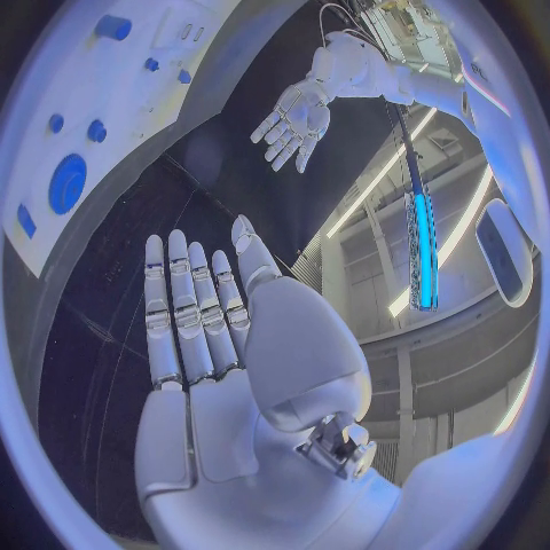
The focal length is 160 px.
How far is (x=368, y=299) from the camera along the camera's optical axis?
2427 mm

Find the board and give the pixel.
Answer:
(138,103)

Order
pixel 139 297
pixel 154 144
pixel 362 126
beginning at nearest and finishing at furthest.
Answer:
pixel 154 144, pixel 139 297, pixel 362 126

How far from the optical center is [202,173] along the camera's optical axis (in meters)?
0.846

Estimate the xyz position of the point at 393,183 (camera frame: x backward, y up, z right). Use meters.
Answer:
(-2.449, 1.542, 2.610)

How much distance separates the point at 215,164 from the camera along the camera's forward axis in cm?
88.6

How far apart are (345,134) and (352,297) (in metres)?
2.325

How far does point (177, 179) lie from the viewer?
2.365 ft

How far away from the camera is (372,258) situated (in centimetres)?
251.4

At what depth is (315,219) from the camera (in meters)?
1.318

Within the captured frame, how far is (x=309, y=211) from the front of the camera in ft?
4.140

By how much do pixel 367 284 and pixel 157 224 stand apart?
9.926 ft

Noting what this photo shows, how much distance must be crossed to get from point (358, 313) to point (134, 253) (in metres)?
3.007

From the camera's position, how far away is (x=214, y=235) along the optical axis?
0.841 meters

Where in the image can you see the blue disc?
[69, 182]

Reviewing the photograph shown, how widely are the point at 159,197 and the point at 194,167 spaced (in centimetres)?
29.8

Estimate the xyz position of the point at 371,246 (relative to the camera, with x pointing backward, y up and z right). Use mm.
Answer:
(-2537, 417, 1912)

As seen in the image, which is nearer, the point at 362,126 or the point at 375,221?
the point at 362,126

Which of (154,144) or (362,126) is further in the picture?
(362,126)
